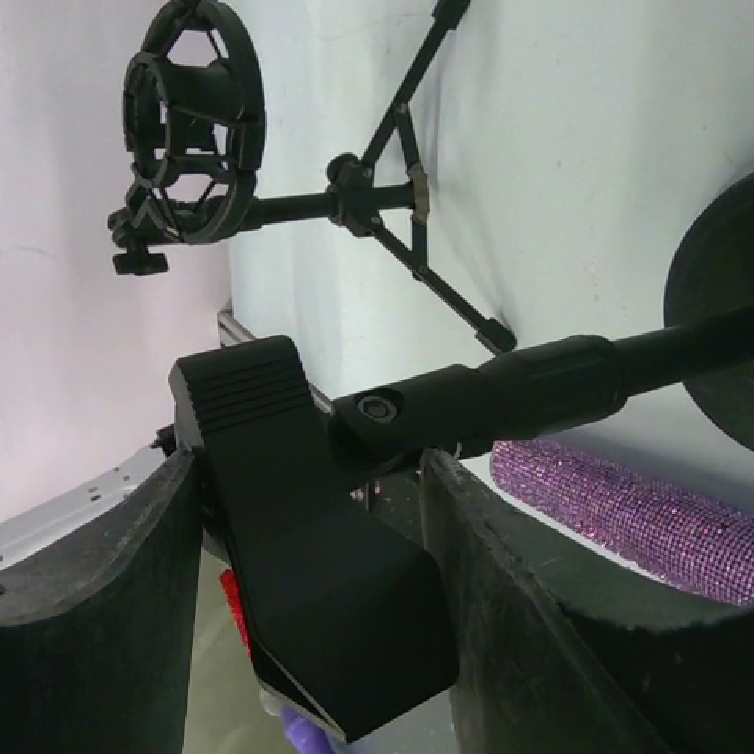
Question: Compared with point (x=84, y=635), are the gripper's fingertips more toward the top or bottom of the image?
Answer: top

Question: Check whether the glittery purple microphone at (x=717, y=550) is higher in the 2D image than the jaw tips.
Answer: no

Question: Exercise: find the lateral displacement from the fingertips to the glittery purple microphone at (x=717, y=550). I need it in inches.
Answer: right 5.8 inches

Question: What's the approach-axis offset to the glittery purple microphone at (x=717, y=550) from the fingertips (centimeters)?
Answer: roughly 2.8 centimeters

